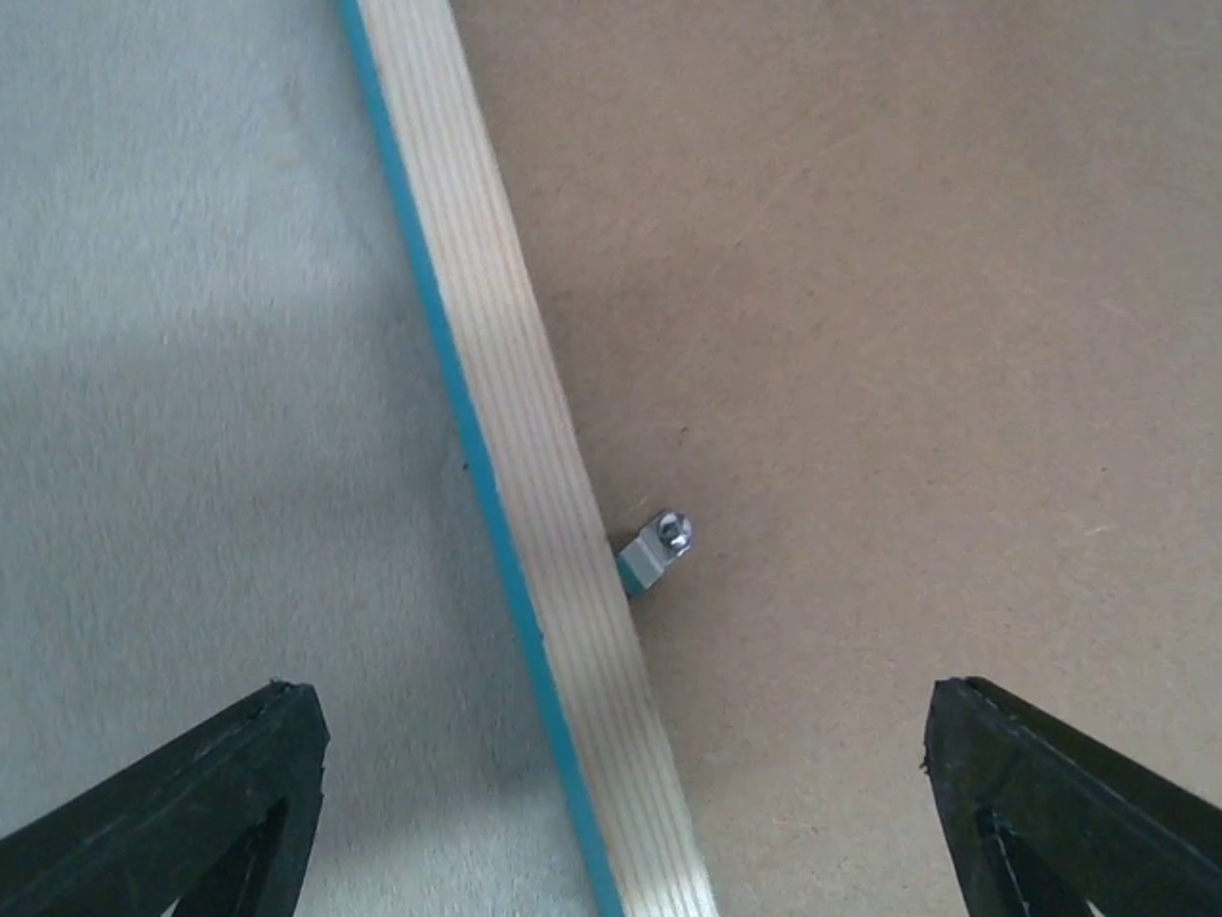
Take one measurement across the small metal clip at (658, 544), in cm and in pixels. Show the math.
True size ~ 1.6 cm
Edges: (623, 579), (686, 519)
Size in pixels = sqrt((686 - 623)**2 + (579 - 519)**2) = 87 px
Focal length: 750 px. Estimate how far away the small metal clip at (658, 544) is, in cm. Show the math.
Depth = focal length * true size / size in pixels = 750 * 1.6 / 87 = 13.8 cm
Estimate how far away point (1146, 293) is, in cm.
19.0
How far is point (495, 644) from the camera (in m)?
0.128
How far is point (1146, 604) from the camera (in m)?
0.170
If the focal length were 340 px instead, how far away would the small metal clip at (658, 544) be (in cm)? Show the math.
Depth = focal length * true size / size in pixels = 340 * 1.6 / 87 = 6.3 cm
